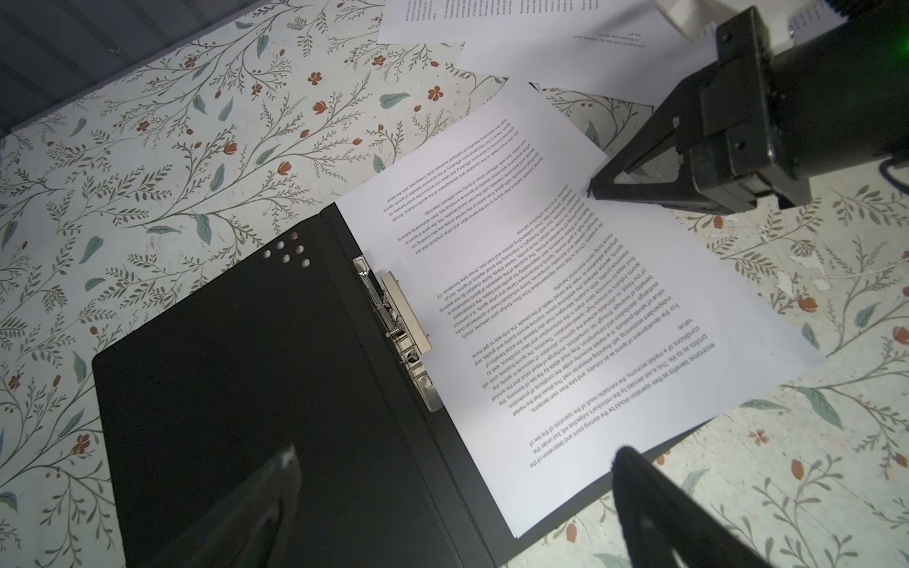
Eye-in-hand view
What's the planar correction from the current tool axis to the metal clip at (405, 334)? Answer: Left: 0.038 m / down: 0.066 m
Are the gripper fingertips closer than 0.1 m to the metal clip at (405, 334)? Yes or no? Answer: No
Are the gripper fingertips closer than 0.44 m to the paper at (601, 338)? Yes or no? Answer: Yes
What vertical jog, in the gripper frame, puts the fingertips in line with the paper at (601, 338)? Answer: Down: 0.057 m
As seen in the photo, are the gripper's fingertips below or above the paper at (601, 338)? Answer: Below
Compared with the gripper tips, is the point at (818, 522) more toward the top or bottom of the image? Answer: Bottom
